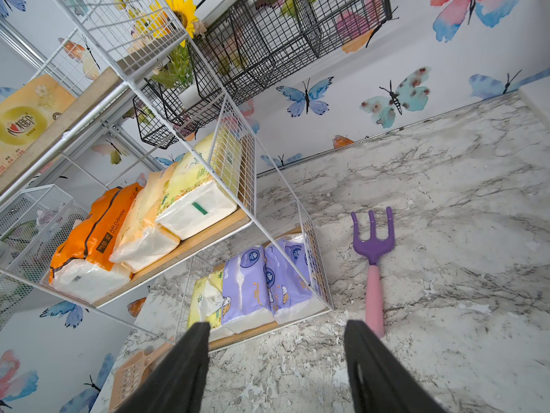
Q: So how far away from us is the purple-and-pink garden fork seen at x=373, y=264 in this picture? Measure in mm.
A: ~402 mm
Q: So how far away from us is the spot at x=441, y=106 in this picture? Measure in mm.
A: ~540 mm
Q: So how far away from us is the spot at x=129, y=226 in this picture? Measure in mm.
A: ~309 mm
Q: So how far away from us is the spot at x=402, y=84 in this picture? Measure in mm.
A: ~531 mm
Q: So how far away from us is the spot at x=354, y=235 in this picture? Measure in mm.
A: ~457 mm
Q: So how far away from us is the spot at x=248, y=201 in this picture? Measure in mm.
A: ~266 mm
